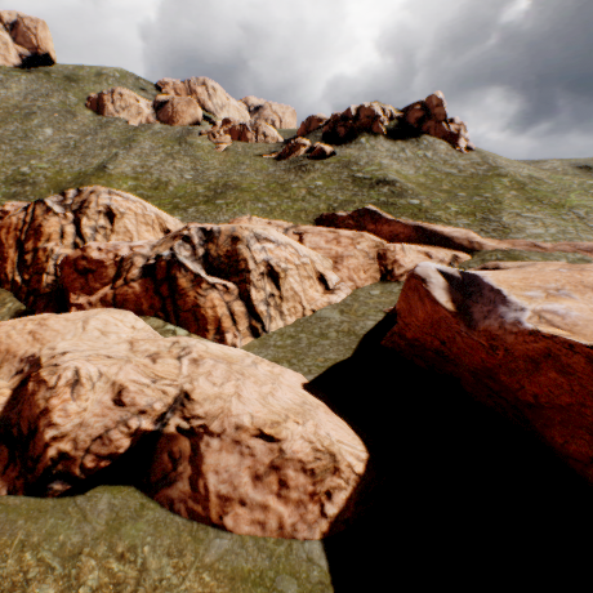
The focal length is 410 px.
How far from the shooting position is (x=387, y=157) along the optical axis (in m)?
67.3

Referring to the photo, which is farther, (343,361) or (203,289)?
(203,289)

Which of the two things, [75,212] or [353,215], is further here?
[353,215]

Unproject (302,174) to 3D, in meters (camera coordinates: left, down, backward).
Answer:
(-0.61, -17.75, -63.09)

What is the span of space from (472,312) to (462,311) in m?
0.41

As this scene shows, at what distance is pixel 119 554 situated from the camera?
1247cm

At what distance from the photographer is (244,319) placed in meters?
25.7

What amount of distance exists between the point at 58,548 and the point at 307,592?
27.4 ft

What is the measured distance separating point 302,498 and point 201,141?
247ft

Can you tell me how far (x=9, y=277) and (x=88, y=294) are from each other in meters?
10.3

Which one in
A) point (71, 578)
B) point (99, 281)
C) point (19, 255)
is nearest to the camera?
point (71, 578)

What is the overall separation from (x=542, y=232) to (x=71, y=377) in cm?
3985

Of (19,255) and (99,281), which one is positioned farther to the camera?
(19,255)

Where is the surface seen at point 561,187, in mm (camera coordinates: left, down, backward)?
(-32242, -13080, -55272)

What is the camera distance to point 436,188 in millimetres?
55109

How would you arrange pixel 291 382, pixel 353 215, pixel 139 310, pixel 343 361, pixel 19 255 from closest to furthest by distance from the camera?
1. pixel 291 382
2. pixel 343 361
3. pixel 139 310
4. pixel 19 255
5. pixel 353 215

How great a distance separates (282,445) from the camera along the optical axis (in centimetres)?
1479

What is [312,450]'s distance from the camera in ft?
48.1

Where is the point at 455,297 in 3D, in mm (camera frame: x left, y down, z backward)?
(-6839, 99, -18680)

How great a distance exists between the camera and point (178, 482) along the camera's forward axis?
47.6 feet

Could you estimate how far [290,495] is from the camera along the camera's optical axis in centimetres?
1392

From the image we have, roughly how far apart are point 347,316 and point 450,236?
580 inches

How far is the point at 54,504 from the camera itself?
13.8m
